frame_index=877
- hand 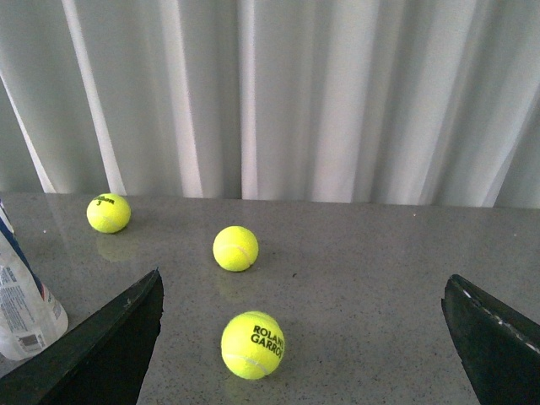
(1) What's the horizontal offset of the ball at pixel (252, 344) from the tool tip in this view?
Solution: Left by 2.6cm
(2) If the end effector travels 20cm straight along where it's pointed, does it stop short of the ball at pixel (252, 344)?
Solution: No
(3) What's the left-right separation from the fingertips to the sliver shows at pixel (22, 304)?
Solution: Left by 25.7cm
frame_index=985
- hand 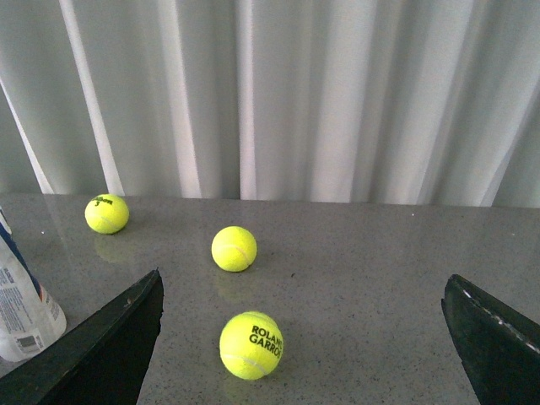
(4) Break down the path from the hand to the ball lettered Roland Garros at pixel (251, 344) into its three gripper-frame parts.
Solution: Left by 2.7cm, down by 21.3cm, forward by 14.1cm
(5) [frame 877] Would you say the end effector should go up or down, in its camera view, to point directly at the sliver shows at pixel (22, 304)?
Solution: Down
